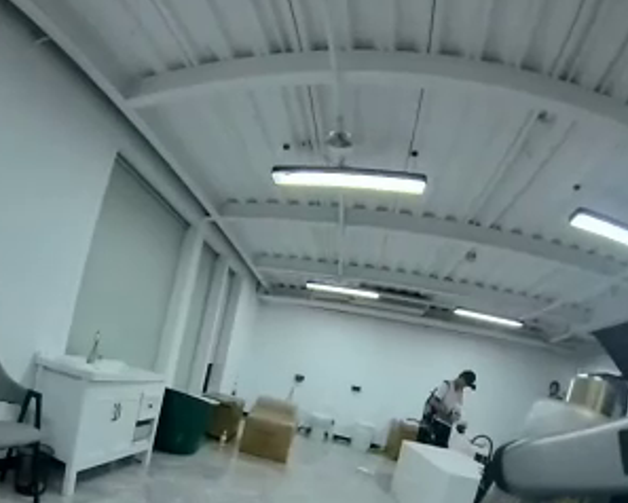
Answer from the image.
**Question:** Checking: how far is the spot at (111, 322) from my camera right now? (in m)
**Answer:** Maybe 2.352 meters.

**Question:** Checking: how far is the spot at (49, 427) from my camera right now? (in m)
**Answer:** Maybe 1.223 meters.

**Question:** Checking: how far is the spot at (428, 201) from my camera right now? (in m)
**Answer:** Maybe 3.474 meters.

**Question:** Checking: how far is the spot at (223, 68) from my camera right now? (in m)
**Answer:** Maybe 1.987 meters.

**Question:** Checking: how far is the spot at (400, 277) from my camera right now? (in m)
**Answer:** Maybe 5.300 meters.

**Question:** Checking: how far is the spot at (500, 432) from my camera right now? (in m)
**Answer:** Maybe 5.056 meters.

